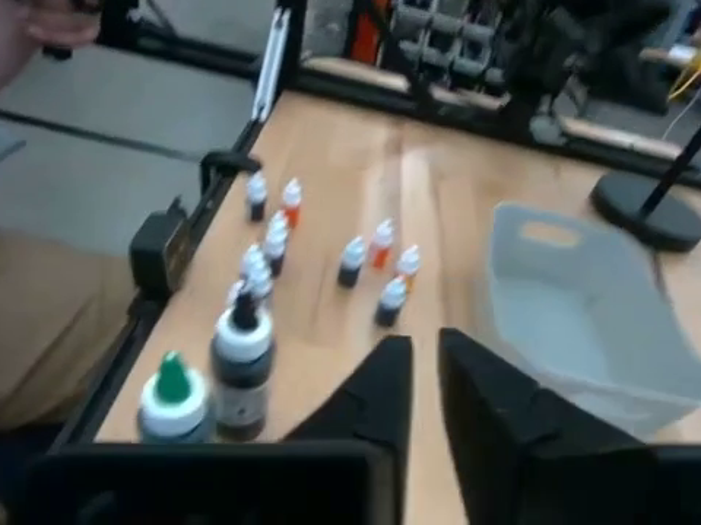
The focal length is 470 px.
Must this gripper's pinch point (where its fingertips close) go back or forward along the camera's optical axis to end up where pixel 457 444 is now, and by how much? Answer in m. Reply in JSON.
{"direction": "back", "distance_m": 0.022}

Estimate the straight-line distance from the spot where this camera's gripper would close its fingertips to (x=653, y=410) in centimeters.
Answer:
26.2

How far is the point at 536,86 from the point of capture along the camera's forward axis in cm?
68.2

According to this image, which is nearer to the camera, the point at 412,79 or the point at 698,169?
the point at 412,79

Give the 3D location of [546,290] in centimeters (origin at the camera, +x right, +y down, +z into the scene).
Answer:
(19.9, 2.9, 46.9)

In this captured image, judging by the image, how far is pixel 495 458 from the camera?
67 mm

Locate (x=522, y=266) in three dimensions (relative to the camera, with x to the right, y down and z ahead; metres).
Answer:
(0.171, 0.004, 0.462)

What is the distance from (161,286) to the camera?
36.2 cm

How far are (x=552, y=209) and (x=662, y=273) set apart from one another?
149 mm

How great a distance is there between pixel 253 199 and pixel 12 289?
1.289ft

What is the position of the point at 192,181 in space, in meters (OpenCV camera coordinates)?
(-0.610, -0.314, 1.884)

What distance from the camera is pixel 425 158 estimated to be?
2.089ft

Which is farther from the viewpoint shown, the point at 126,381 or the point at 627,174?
the point at 627,174

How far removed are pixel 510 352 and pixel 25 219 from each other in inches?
67.36

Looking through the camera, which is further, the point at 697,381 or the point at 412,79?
the point at 412,79

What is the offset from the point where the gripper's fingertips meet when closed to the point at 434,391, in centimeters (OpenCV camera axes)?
(4.7, 7.9, 24.9)

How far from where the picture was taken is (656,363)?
1.128 ft

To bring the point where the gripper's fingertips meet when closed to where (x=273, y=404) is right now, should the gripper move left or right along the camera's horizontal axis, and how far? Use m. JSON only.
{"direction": "left", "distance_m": 0.069}

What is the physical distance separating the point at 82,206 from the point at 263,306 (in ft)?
5.099

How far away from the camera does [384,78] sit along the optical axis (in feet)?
2.544

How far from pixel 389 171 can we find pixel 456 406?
1.730 feet

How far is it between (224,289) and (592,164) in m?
0.619

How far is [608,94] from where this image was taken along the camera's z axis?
507mm

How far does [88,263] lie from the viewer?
0.689 meters

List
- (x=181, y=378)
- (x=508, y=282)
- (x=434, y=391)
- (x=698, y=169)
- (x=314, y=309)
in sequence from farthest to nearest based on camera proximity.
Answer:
(x=698, y=169), (x=508, y=282), (x=314, y=309), (x=434, y=391), (x=181, y=378)

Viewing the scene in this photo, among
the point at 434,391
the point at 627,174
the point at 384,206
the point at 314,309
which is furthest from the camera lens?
the point at 627,174

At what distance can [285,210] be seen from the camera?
461mm
